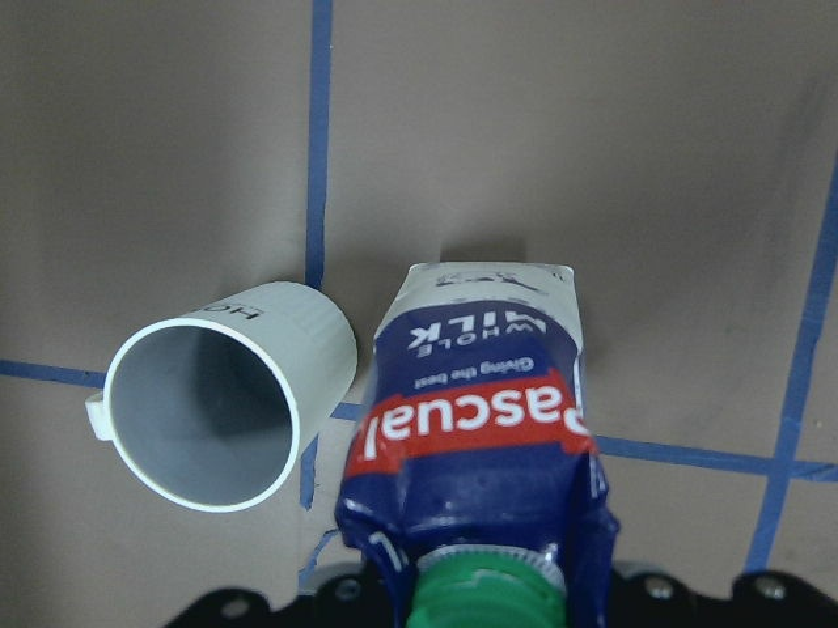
From the image, estimate how long the cup located at (216, 395) really is. Give it in cm.

11.4 centimetres

Determine the physical width of the cup located at (216, 395). Give it in cm.

7.8 centimetres

Find the distance between the cup located at (216, 395) and the camera. Give it in cm.

31.1 centimetres

